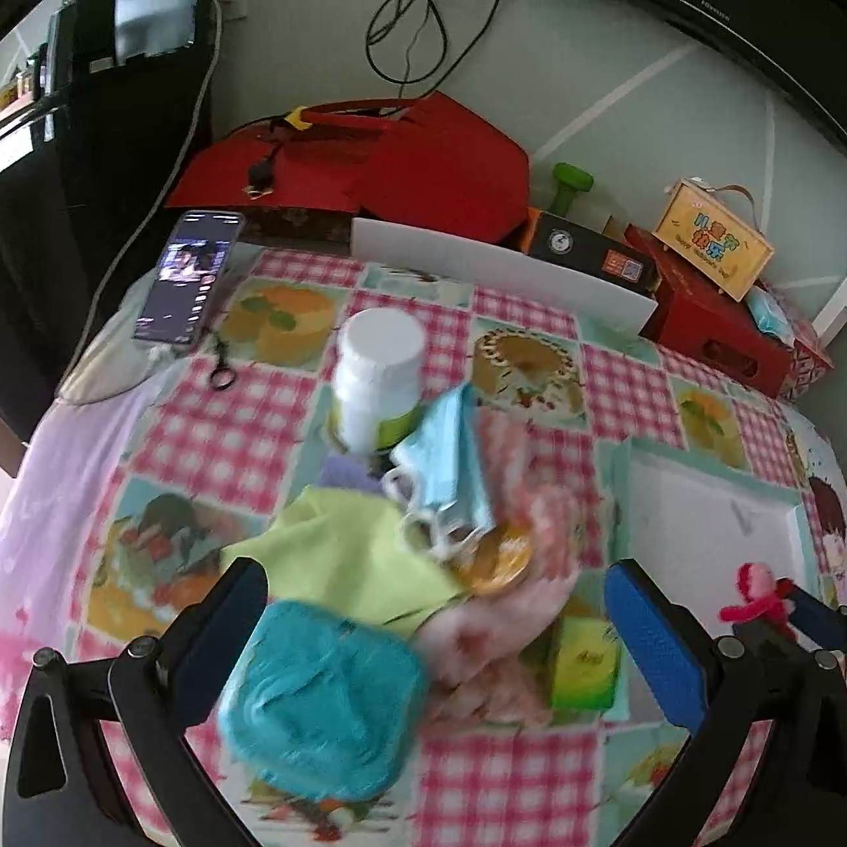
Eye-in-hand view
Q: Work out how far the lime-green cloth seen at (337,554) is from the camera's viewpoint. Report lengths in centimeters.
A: 22.7
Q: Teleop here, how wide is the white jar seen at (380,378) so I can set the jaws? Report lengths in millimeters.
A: 56
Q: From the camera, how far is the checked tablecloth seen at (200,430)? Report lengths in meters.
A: 0.271
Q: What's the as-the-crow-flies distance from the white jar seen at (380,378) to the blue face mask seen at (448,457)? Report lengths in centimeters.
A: 5.8
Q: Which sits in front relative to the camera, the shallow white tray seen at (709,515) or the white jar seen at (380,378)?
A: white jar
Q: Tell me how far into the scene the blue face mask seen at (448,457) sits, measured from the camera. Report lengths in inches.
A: 8.7
